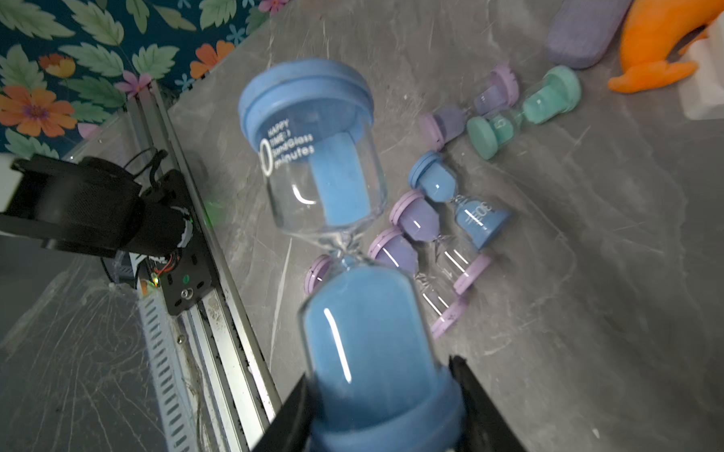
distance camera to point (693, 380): 0.196 meters
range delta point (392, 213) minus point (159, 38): -0.202 meters
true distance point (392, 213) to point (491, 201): 0.105 meters
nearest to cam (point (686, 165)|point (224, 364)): point (686, 165)
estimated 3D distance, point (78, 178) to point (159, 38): 0.335 meters
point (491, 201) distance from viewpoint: 0.276 meters
